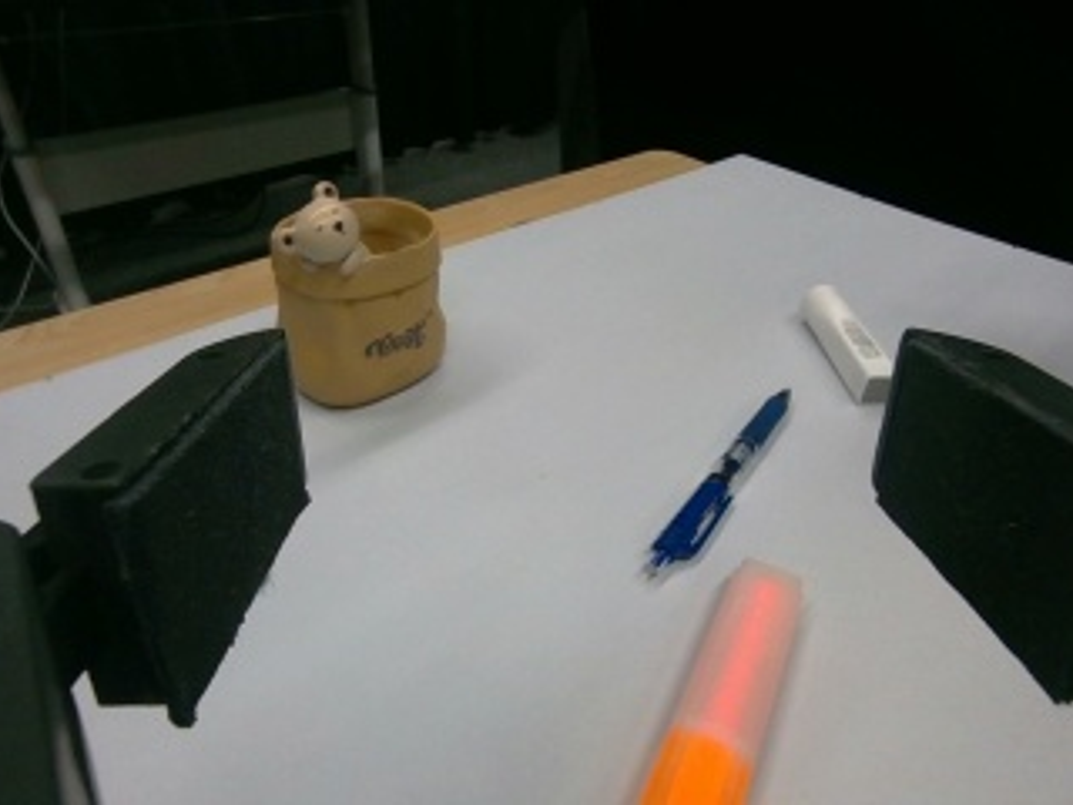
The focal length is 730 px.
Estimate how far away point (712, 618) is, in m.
0.261
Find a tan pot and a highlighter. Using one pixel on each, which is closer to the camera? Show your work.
Tan pot: at (363, 323), depth ≈ 33.2 cm
Highlighter: at (705, 766), depth ≈ 20.9 cm
Depths: 20.9 < 33.2
Closer: highlighter
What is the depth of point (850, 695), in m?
0.245
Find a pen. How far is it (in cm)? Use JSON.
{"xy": [685, 534], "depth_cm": 29.3}
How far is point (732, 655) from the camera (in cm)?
24.1
